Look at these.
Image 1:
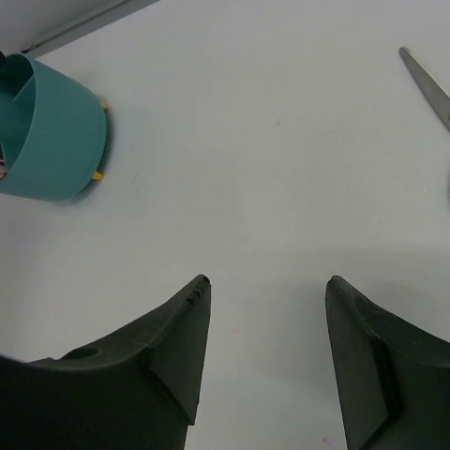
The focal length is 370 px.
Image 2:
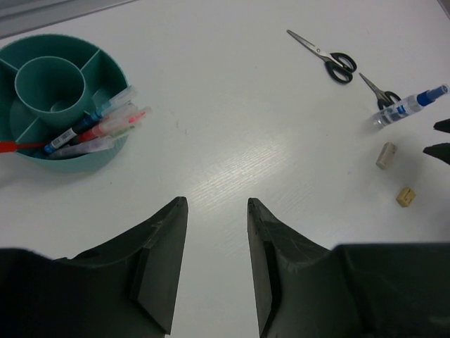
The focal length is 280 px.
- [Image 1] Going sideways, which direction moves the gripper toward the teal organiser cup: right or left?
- left
